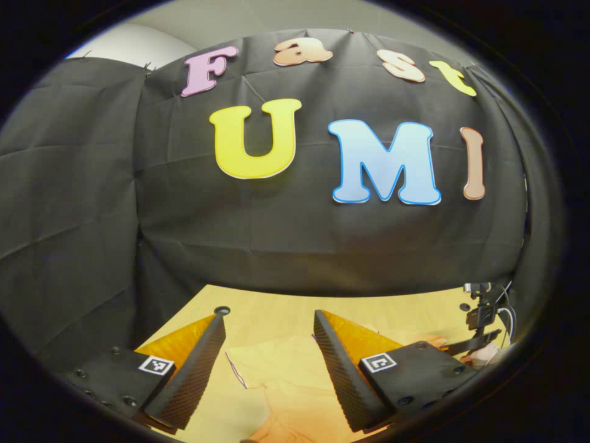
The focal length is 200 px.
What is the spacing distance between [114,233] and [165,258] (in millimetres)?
325

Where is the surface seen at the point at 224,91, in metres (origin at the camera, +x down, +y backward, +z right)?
(-0.751, -0.744, -0.324)

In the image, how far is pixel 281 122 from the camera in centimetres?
71.3

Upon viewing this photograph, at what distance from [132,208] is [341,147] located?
110.4 centimetres

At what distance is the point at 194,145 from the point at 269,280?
772 millimetres

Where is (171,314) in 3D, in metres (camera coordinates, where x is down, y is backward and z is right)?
(0.616, -0.855, -0.694)

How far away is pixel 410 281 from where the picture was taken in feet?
2.192

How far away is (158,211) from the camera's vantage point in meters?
0.806

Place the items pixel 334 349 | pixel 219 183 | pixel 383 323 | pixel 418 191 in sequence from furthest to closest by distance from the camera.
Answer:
pixel 219 183
pixel 418 191
pixel 383 323
pixel 334 349

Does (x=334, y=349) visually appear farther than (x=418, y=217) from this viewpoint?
No

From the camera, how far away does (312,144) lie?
696mm

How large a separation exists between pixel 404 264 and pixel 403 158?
17.60 inches

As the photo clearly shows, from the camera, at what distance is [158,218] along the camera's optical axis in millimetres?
808

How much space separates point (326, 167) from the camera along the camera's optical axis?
27.43 inches

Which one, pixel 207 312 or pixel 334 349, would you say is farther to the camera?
pixel 207 312

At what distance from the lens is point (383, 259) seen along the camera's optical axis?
675mm

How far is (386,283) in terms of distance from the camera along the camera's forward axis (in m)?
0.684

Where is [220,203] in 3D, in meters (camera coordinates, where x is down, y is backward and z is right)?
(-0.083, -0.760, -0.304)

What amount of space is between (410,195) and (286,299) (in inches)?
25.20

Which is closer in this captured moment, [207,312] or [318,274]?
[207,312]

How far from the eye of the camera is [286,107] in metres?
0.705

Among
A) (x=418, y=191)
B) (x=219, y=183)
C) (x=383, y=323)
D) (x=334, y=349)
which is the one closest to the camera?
(x=334, y=349)

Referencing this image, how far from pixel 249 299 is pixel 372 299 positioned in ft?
1.574
